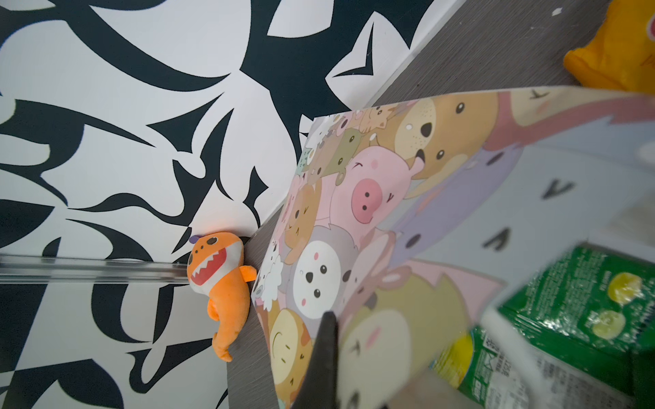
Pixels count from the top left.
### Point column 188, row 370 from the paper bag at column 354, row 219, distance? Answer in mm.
approximately 571 millimeters

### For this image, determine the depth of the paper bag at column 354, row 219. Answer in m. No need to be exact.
approximately 0.15 meters

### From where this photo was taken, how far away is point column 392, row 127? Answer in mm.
approximately 146 millimeters

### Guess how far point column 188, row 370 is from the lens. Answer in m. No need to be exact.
approximately 0.48 meters

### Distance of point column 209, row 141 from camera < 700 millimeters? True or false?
true

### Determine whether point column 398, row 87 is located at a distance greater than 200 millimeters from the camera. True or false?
true

